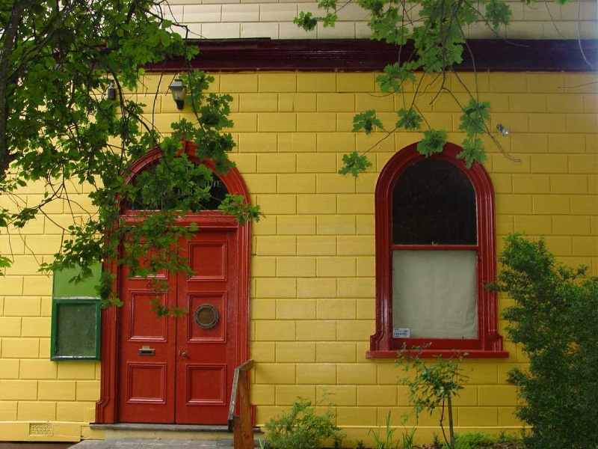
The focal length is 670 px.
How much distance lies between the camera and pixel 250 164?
26.2ft

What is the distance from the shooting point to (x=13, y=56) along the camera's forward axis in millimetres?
4680

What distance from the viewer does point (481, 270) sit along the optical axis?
786cm

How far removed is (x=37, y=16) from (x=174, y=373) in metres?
4.46

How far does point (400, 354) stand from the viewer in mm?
7203

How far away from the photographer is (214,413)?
25.8 ft

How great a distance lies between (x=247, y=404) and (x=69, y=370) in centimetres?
235

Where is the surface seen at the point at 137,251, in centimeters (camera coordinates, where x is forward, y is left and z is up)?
(551, 133, -22)

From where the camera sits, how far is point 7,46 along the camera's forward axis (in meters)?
4.32

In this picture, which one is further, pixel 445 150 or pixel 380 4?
pixel 445 150

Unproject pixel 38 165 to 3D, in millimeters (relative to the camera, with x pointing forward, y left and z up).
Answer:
(5121, 1986, 447)

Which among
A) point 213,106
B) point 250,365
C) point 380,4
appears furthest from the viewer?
point 250,365

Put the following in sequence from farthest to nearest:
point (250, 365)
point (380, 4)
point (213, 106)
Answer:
point (250, 365)
point (380, 4)
point (213, 106)

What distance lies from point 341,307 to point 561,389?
2630mm

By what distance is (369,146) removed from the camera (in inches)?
313

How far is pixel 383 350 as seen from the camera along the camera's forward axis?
7.71m

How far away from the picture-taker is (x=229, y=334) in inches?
313

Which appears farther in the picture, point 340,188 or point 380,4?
point 340,188

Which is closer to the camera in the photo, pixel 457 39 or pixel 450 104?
pixel 457 39

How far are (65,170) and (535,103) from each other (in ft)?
17.7

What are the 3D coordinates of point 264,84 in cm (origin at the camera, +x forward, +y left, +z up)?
(807, 41, 168)

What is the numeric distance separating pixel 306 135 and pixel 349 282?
71.1 inches

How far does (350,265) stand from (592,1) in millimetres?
4338
